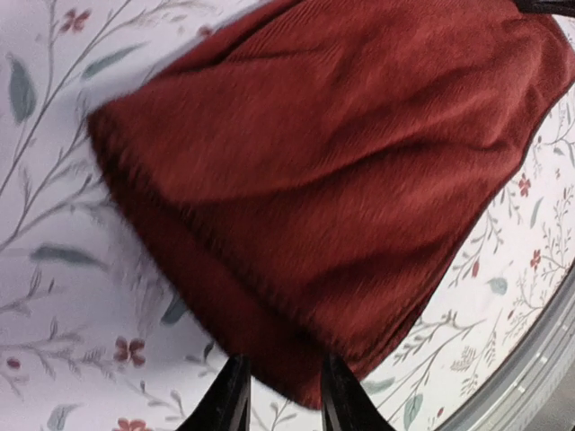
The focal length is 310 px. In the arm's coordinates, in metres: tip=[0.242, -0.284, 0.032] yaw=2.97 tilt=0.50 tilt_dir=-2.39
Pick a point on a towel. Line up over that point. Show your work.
Towel: pixel (304, 171)
Going straight down, the gripper lands at: (283, 362)
Gap right in the image: about 0.011 m
Gap up in the image: about 0.065 m
Image right, in the arm's axes = (cos(yaw), sin(yaw)) = (cos(2.97), sin(2.97)) = (-0.985, 0.171)
Image up, in the arm's axes = (-sin(yaw), cos(yaw)) = (-0.171, -0.985)
Move = gap right * image right + gap up * image up = 0.011 * (-0.985, 0.171) + 0.065 * (-0.171, -0.985) = (-0.022, -0.062) m
Target = tip + move = (0.242, -0.284) + (-0.022, -0.062) = (0.220, -0.346) m
Distance to move = sqrt((-0.022)^2 + (-0.062)^2) = 0.066 m
Lined up already (within 0.02 m)? 0.066 >= 0.02, so no
